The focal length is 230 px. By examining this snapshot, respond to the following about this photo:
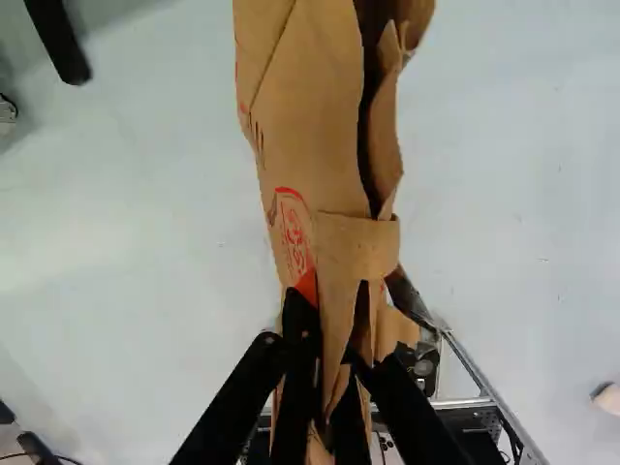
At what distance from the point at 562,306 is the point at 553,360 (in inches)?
8.81

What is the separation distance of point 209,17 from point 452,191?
29.37 inches

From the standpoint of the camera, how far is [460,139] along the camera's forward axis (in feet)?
1.96

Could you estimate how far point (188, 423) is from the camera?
93.3 centimetres

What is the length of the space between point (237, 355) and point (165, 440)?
60.6 cm

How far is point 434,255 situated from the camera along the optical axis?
27.17 inches

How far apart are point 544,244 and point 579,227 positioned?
11.0 cm

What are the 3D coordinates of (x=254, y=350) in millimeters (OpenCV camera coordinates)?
(-33, 56, 118)

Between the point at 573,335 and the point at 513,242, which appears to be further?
the point at 573,335

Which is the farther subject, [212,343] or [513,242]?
[212,343]

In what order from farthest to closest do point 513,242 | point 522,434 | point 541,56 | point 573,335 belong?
point 573,335 → point 513,242 → point 541,56 → point 522,434

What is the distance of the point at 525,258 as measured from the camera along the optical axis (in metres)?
0.69

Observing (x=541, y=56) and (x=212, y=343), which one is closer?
(x=541, y=56)

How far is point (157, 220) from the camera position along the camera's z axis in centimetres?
68.5

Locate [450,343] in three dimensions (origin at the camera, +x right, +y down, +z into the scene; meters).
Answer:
(0.346, 0.267, 0.603)

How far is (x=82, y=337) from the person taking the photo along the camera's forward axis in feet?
2.71

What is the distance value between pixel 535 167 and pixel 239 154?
0.80 m

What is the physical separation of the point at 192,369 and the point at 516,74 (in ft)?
4.38

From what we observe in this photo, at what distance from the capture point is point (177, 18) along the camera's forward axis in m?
0.53

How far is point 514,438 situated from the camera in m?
0.38

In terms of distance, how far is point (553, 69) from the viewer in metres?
0.54

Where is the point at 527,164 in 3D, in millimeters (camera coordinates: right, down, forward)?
(560, -209, 609)

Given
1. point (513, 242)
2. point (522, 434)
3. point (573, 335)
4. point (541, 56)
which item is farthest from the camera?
point (573, 335)
